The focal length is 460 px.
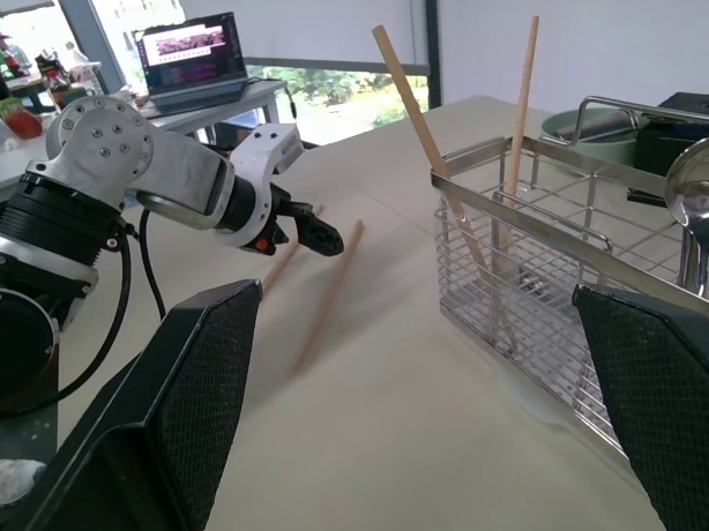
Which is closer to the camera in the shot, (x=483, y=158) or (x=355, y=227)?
(x=483, y=158)

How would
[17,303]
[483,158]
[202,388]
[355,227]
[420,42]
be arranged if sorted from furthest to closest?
1. [420,42]
2. [355,227]
3. [483,158]
4. [17,303]
5. [202,388]

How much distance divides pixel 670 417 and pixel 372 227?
46.9cm

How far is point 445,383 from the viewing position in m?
0.333

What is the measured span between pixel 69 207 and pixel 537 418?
320 mm

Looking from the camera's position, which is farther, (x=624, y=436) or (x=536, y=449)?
(x=536, y=449)

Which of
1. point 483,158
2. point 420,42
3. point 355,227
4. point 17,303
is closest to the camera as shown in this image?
point 17,303

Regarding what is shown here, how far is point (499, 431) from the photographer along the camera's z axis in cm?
29.4

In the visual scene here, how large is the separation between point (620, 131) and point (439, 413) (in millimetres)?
425

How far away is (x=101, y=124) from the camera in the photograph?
10.58 inches

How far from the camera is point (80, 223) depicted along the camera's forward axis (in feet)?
0.881

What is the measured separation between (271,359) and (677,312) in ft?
1.096

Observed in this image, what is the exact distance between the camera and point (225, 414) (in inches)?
3.05

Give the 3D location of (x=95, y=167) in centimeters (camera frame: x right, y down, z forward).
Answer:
(-15.5, -5.8, 26.8)

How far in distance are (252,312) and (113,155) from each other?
0.757ft

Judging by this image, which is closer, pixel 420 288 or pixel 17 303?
pixel 17 303

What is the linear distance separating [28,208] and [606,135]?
571mm

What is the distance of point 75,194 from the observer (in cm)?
26.4

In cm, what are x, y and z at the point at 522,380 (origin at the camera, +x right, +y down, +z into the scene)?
(11.9, 8.1, 32.2)

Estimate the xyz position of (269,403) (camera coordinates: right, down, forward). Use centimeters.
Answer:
(-6.4, 10.4, 34.2)

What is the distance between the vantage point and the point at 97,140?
26.7cm

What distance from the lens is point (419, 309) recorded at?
40.4cm

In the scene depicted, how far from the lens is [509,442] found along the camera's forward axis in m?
0.286
